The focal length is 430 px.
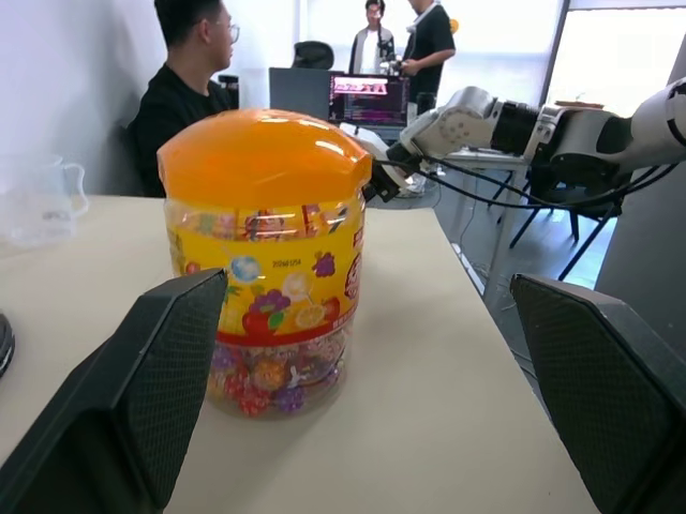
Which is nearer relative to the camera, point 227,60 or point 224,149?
point 224,149

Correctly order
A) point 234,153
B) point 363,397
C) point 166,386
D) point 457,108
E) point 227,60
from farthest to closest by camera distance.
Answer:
point 227,60, point 457,108, point 363,397, point 234,153, point 166,386

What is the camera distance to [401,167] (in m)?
0.512

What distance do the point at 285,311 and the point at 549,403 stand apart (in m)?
0.179

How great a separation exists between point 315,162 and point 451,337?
0.236m

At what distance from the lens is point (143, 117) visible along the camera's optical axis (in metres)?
1.004

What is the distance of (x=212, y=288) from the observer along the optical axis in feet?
0.296

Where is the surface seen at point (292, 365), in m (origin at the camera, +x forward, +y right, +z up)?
(0.274, -0.032, -0.069)

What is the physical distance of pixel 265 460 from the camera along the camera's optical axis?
0.876 ft

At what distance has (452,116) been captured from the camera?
45.9 cm

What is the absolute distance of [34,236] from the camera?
1.852 feet

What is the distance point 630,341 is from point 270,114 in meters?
0.235

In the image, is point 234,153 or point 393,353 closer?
point 234,153

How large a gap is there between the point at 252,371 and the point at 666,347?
0.240 metres

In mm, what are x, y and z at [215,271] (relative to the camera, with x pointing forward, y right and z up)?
(95, -28, -3)

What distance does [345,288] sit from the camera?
26.9 cm

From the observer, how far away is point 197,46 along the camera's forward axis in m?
1.035

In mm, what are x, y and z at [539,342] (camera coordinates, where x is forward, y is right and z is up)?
(89, 42, -18)

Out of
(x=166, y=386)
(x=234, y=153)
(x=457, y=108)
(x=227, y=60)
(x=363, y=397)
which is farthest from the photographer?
(x=227, y=60)

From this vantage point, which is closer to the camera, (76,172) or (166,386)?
(166,386)

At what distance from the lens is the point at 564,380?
7.9 centimetres

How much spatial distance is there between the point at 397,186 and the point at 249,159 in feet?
1.053

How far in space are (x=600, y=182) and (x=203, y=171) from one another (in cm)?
38.8
